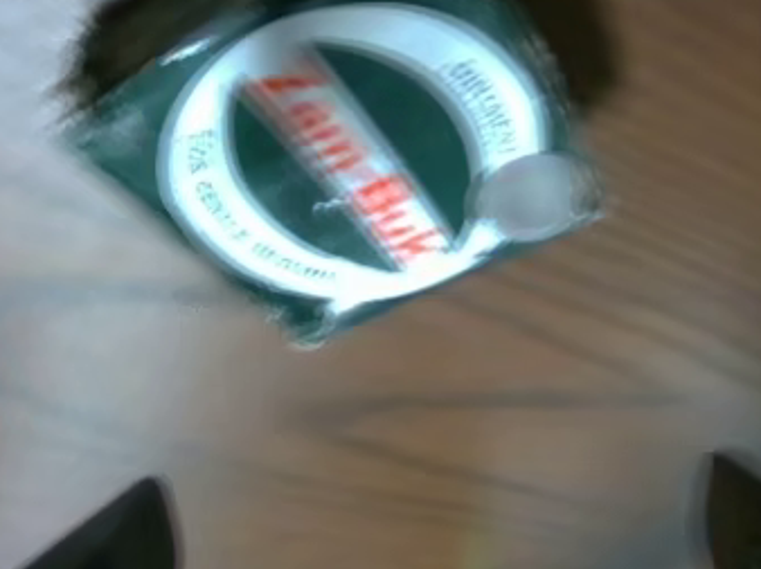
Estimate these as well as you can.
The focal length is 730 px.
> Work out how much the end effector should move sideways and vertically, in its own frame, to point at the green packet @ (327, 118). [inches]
Left: 0.5 inches, then up: 1.9 inches
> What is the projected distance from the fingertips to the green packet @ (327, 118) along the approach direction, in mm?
27 millimetres
